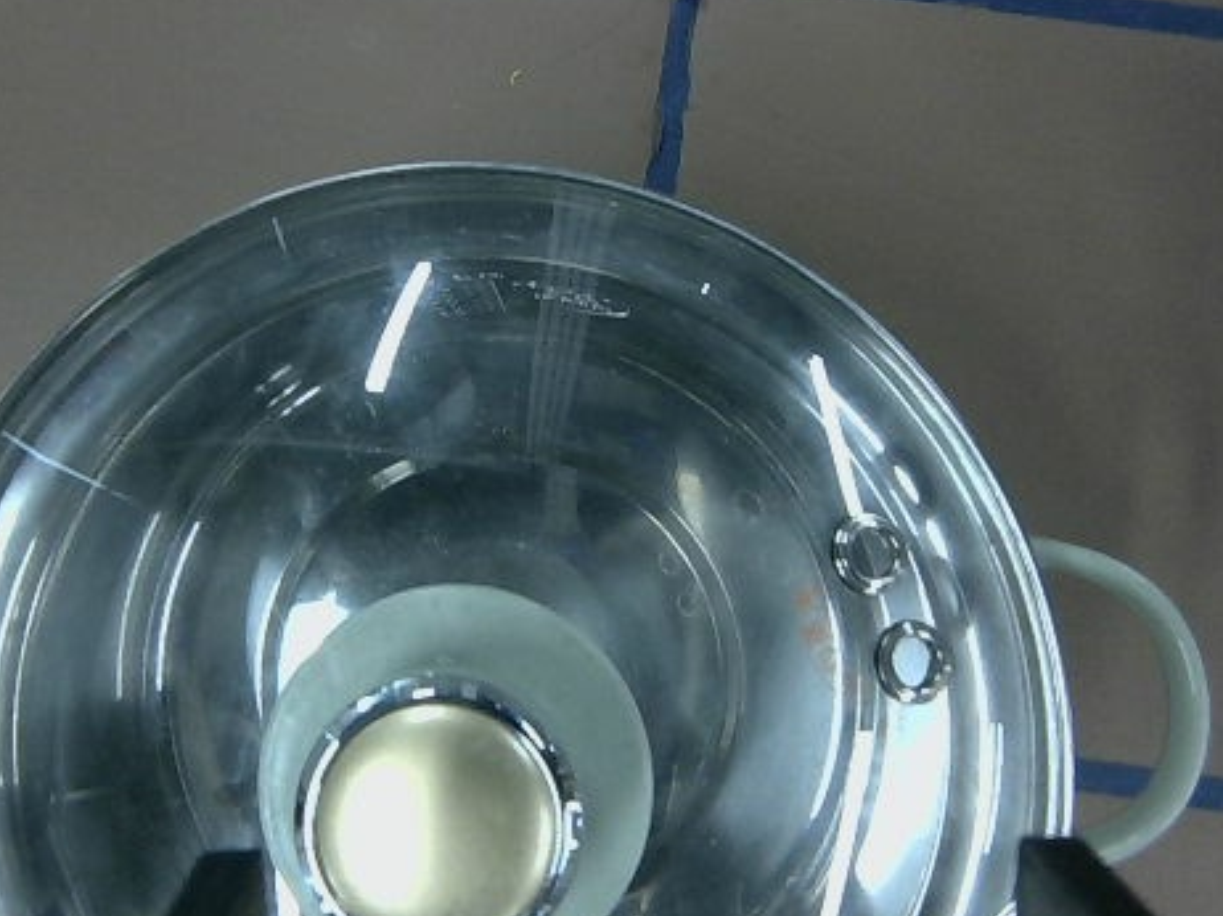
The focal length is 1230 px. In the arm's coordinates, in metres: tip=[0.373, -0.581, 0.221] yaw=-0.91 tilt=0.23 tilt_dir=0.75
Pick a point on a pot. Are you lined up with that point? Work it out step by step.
Pot: pixel (472, 544)
Where the gripper would land: (617, 796)
Gap right in the picture ≈ -0.034 m
Gap up in the picture ≈ 0.047 m
Picture right, in the arm's axes = (cos(yaw), sin(yaw)) = (cos(-0.91), sin(-0.91)) = (0.614, -0.790)
Picture up, in the arm's axes = (-sin(yaw), cos(yaw)) = (0.790, 0.614)
Move = gap right × picture right + gap up × picture up = -0.034 × (0.614, -0.790) + 0.047 × (0.790, 0.614) = (0.016, 0.056) m
Goal = tip + move = (0.373, -0.581) + (0.016, 0.056) = (0.389, -0.525) m
Distance to move = √(0.016² + 0.056²) = 0.058 m
Lined up (within 0.02 m)? 0.058 ≥ 0.02, so no
